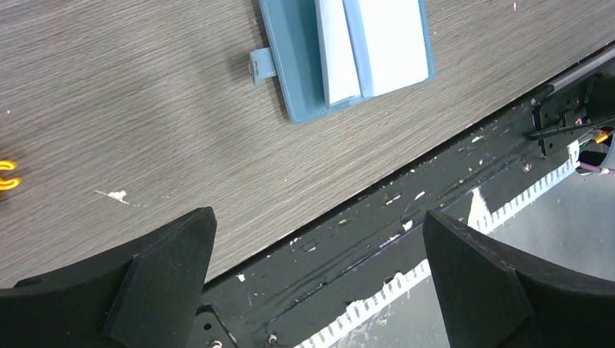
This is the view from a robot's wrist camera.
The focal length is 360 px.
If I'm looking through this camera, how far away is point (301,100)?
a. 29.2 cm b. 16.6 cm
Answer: a.
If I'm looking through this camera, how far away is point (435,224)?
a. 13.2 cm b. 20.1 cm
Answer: a.
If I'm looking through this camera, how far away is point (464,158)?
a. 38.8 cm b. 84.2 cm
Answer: a.
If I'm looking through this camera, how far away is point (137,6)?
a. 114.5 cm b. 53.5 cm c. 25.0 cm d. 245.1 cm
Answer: c.
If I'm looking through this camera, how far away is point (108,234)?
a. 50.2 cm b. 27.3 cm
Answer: b.
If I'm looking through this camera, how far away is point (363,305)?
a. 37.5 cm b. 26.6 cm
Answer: a.
